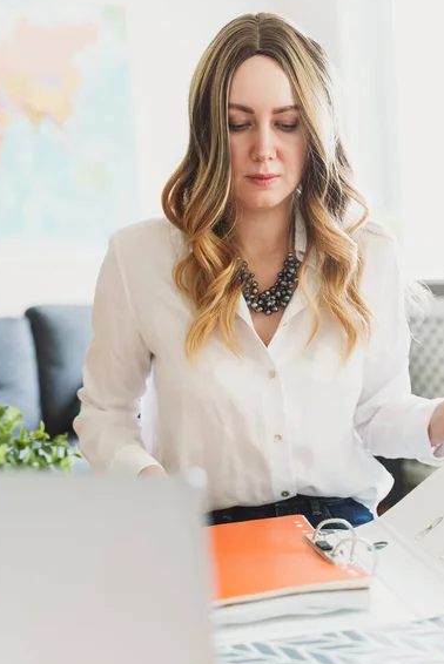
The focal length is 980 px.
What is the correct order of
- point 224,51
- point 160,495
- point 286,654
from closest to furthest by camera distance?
point 160,495 → point 286,654 → point 224,51

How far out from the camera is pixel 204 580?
17.0 inches

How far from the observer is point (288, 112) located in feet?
4.83

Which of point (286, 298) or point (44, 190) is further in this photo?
point (44, 190)

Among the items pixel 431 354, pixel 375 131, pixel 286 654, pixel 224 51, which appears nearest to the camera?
pixel 286 654

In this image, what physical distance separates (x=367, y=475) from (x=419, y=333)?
1926mm

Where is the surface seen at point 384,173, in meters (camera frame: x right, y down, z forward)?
(0.66, -0.64, 3.96)

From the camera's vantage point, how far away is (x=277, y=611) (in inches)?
36.7

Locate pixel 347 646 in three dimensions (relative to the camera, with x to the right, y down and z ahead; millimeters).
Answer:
(112, 283, 879)

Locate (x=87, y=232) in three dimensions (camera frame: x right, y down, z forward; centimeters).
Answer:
(-54, -40, 396)

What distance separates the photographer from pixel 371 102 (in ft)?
12.9

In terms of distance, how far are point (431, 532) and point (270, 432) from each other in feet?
1.29

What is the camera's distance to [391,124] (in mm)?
3920

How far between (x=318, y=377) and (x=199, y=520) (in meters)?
1.07

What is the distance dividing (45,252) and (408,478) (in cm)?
165

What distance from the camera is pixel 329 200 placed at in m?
1.58

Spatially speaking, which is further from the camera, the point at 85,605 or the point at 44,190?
the point at 44,190

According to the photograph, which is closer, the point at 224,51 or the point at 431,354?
the point at 224,51

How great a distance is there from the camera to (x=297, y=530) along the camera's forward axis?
1128mm

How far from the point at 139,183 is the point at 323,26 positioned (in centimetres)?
99

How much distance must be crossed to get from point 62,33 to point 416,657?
11.4 ft

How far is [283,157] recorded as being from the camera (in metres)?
1.47

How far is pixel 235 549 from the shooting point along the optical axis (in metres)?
1.08
